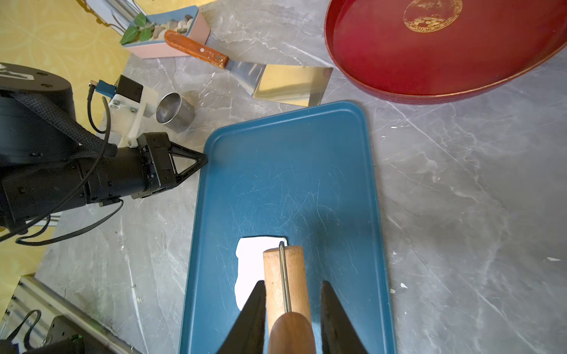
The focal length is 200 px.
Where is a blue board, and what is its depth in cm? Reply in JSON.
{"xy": [286, 172], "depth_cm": 29.8}
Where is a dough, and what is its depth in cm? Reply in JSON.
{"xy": [250, 263], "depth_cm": 27.7}
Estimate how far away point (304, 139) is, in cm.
30.4
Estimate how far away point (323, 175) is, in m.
0.276
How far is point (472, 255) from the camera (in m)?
0.203
